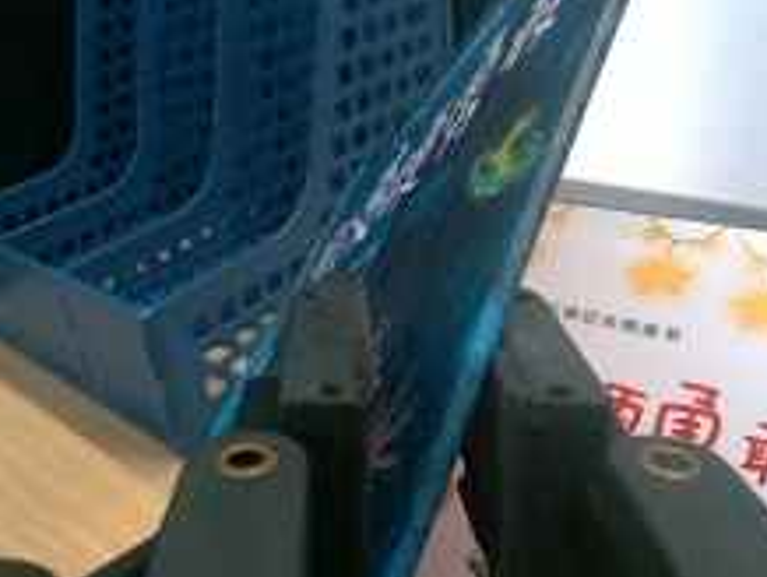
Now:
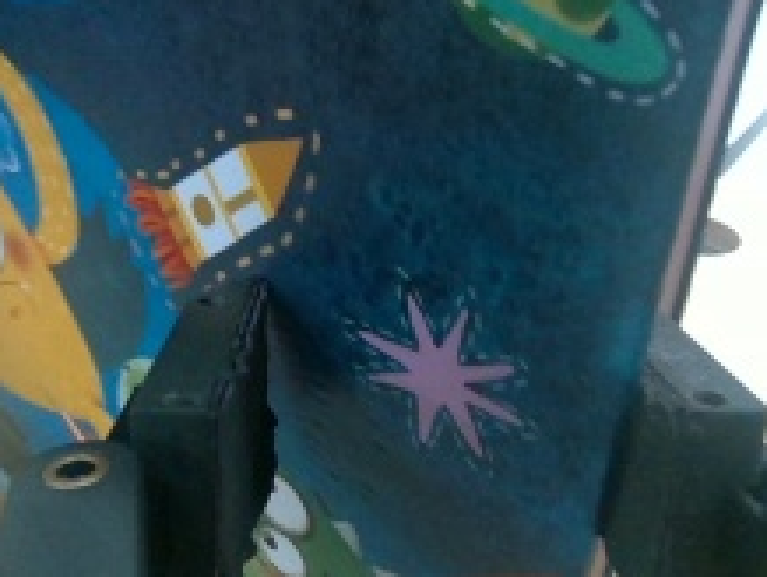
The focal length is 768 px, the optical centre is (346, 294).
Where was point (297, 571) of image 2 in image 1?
out of view
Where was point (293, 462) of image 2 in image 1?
out of view
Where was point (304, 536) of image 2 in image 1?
out of view
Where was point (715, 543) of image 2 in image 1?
on the gripper
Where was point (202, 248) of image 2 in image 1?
out of view
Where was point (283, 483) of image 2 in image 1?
out of view
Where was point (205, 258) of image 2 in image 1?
out of view
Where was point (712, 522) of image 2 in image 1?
on the gripper
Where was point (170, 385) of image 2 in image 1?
on the gripper
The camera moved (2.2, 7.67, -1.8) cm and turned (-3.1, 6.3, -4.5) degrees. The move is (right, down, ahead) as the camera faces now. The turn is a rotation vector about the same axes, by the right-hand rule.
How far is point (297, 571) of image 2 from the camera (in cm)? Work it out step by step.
Match in image 1: out of view, so can't triangulate
Depth by eye ≈ 12.8 cm
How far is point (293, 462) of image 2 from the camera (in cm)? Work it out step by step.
Match in image 1: out of view, so can't triangulate
Depth by eye ≈ 11.0 cm
